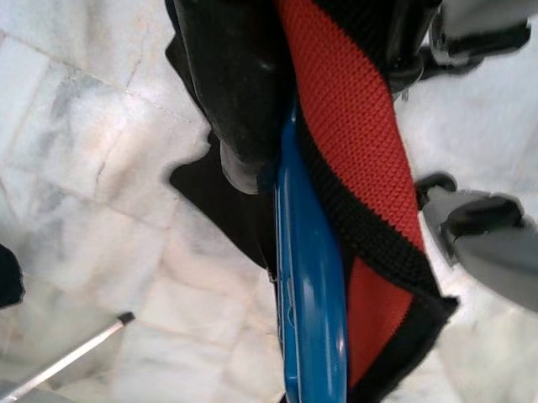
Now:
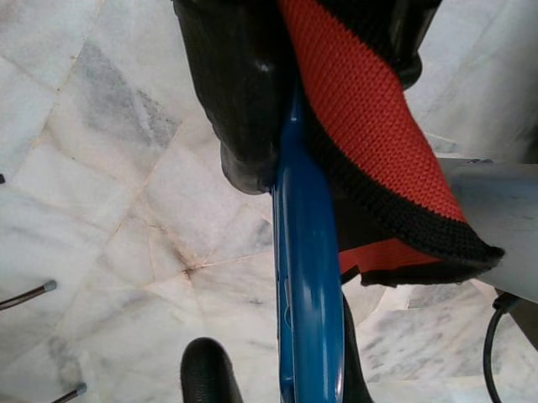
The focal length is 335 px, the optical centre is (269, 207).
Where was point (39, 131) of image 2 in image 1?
[156, 267]
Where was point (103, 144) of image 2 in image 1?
[211, 266]
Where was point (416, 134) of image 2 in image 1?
on the gripper
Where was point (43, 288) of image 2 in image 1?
out of view
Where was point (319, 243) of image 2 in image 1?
on the gripper
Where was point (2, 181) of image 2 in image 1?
[133, 318]
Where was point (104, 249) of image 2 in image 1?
[227, 365]
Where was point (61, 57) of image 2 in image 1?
[166, 201]
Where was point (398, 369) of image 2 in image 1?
out of view
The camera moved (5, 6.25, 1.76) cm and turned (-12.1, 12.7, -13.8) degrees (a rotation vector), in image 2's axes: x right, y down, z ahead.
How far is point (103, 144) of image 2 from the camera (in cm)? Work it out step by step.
In image 1: (211, 266)
Lens distortion: small
With the camera's turn undone = (211, 266) rotated by (12.1, -12.7, 13.8) degrees = (127, 171)
Parallax in y = 171 − 144 = 27 px
Pixels from centre = 171 − 207 = -36 px
Depth = (focal length × move down − pixels from centre × move ahead) / parallax = (335 × 6.25 − (-36) × 1.76) / 27 = (2093.75 − (-63.36)) / 27 = 2157.11 / 27 = 79.9 cm
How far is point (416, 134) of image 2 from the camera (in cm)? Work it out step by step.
In image 1: it moves with the camera, so can't triangulate
Estimated depth ≈ 6.2 cm
